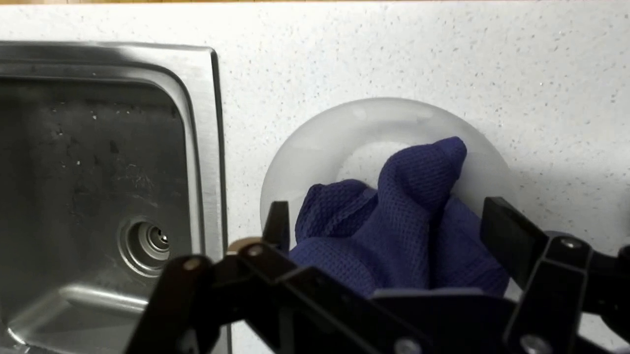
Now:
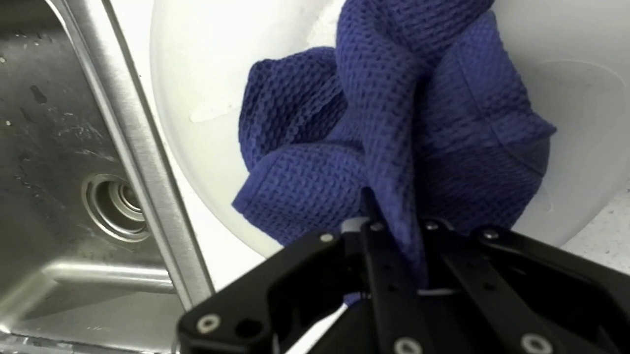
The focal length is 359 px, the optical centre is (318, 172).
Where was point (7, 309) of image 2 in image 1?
[24, 322]
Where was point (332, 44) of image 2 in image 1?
[358, 170]
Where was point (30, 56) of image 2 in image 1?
[119, 119]
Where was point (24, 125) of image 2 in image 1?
[91, 167]
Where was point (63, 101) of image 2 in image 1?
[132, 155]
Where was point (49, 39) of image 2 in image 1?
[139, 110]
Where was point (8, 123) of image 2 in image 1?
[78, 162]
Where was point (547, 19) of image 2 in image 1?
[481, 183]
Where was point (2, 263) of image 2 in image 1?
[29, 278]
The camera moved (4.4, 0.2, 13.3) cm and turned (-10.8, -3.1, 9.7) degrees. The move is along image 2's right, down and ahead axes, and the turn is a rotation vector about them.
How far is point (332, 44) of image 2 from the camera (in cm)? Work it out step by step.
In image 1: (358, 170)
Lens distortion: small
Corrected for the turn = (358, 170) rotated by (10.8, 3.1, -9.7) degrees = (372, 93)
Disparity in y = 93 - 44 = 49 px
Pixels from centre = 93 - 172 = -79 px
Depth = (focal length × move down - pixels from centre × move ahead) / disparity = (359 × 0.2 - (-79) × 13.3) / 49 = (71.8 - (-1050.7)) / 49 = 1122.5 / 49 = 22.9 cm
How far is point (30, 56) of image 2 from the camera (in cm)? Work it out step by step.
In image 1: (119, 119)
Lens distortion: small
Corrected for the turn = (119, 119) rotated by (10.8, 3.1, -9.7) degrees = (125, 84)
Disparity in x = 125 - 30 = 95 px
Pixels from centre = 125 - 318 = -193 px
Depth = (focal length × move right - pixels from centre × move ahead) / disparity = (359 × 4.4 - (-193) × 13.3) / 95 = (1579.6 - (-2566.9)) / 95 = 4146.5 / 95 = 43.6 cm
